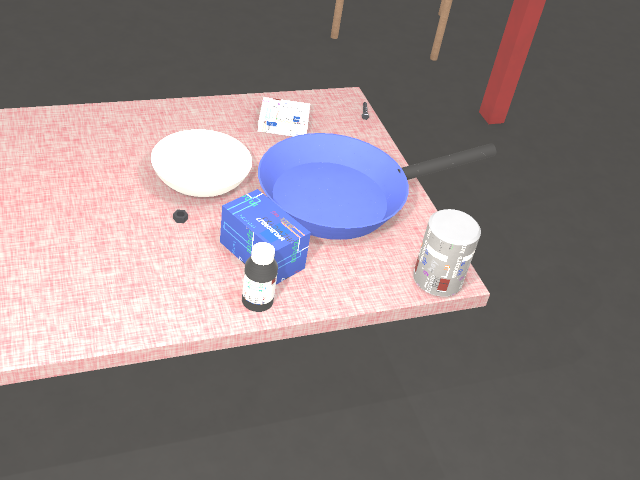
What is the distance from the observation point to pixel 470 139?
2597 millimetres

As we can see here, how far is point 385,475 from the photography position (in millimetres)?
1635

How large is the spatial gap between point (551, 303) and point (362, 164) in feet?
3.132

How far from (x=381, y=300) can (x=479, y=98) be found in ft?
5.992

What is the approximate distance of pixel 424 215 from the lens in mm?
1286

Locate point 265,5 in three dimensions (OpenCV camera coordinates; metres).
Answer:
(-0.212, -0.914, 3.103)

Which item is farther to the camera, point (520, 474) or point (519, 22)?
point (519, 22)

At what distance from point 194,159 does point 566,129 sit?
178.0 cm

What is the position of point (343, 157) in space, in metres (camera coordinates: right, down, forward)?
(0.040, -0.140, 1.348)

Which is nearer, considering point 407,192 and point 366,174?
point 407,192

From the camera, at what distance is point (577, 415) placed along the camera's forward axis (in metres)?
1.816

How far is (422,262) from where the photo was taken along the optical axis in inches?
44.64

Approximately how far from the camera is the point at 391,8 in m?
3.229

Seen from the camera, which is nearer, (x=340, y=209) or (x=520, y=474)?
(x=340, y=209)

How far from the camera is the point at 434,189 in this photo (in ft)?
7.785

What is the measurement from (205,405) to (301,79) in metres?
1.384

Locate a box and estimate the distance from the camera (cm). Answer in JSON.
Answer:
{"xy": [265, 227], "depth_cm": 110.5}

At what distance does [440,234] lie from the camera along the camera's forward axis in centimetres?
108.6
